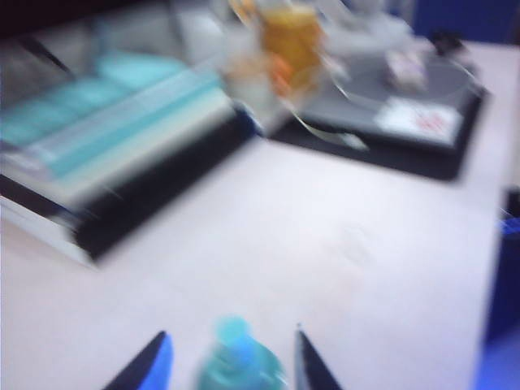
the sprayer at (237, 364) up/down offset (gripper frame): down: 6 centimetres
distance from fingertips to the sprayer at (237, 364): 7 centimetres
